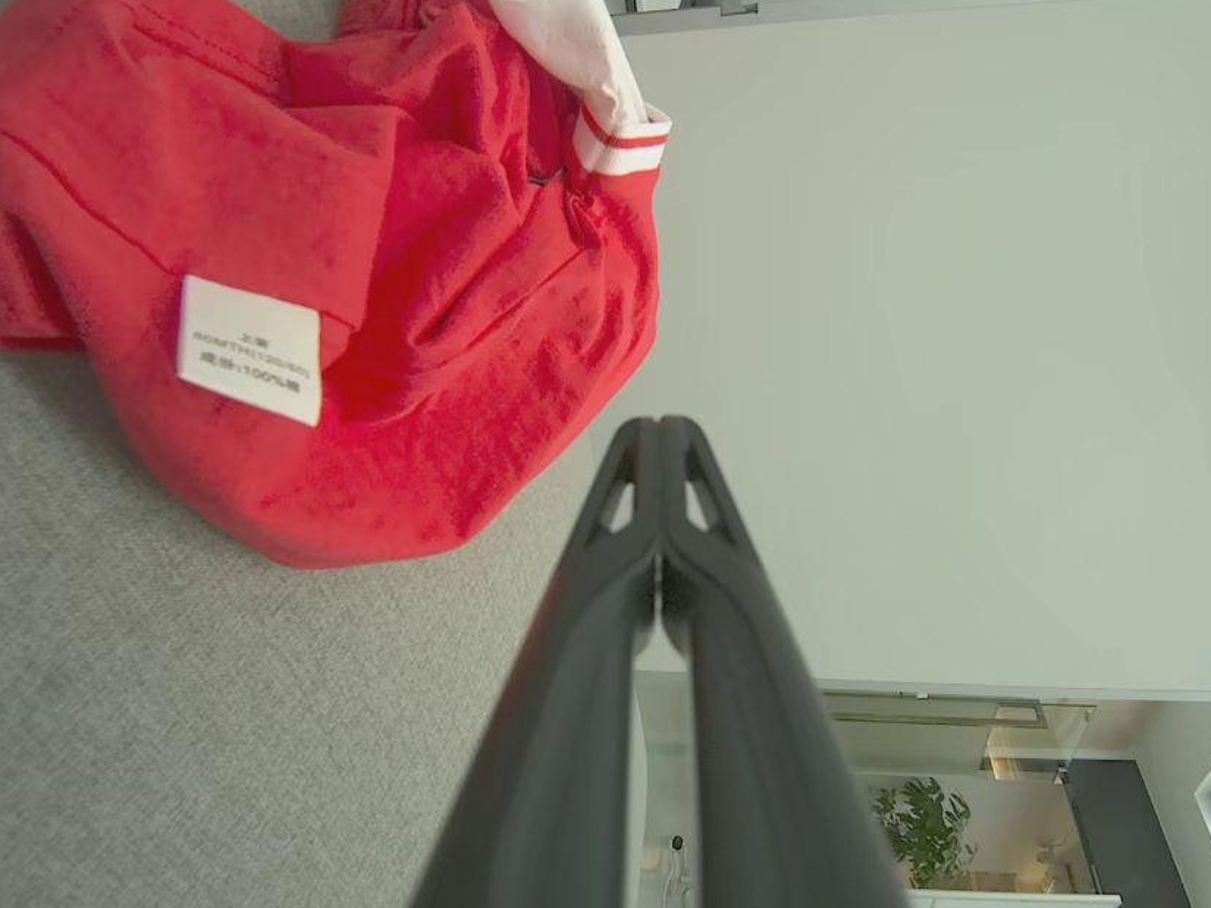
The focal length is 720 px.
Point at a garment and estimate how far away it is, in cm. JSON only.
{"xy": [282, 220], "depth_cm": 14.0}
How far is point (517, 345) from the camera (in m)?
0.210
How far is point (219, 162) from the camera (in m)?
0.135
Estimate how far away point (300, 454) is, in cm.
15.1
